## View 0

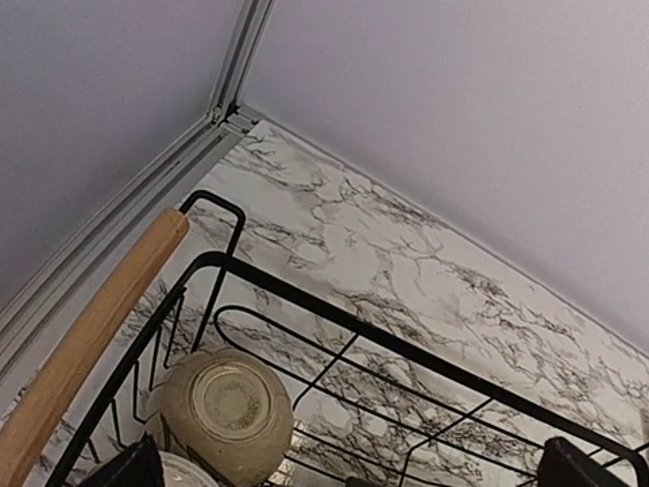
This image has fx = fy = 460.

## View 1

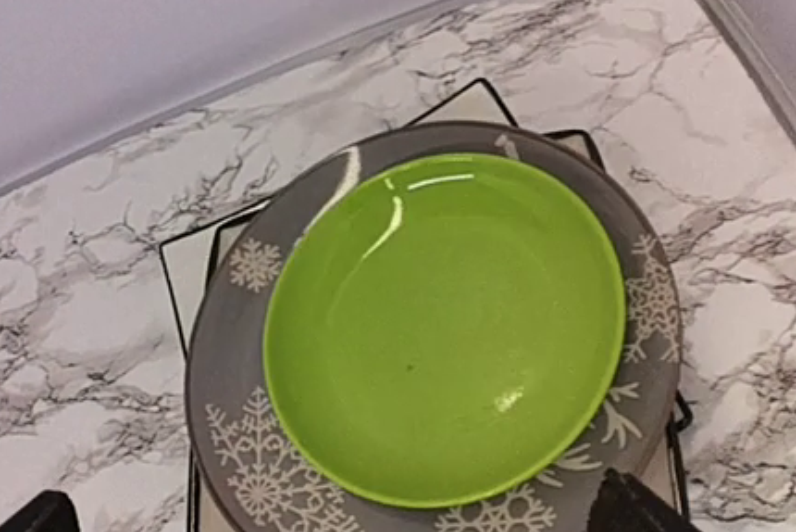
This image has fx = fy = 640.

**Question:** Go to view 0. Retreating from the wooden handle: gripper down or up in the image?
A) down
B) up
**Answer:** B) up

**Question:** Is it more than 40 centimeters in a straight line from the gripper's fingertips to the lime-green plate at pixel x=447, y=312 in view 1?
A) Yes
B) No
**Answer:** B) No

